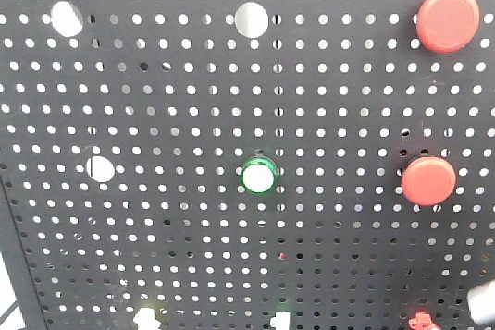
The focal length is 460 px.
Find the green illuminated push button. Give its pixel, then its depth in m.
(259, 175), 0.346 m
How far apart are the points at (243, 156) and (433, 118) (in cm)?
14.6
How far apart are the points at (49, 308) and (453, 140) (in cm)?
39.1
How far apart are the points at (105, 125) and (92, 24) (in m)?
0.07
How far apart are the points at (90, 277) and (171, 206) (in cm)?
11.4
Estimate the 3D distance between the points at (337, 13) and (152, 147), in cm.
16.8
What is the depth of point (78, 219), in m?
0.39
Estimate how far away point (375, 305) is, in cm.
41.3
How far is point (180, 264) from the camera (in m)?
0.40
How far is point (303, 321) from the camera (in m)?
0.42
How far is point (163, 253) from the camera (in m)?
0.39
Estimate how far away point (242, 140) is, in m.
0.35
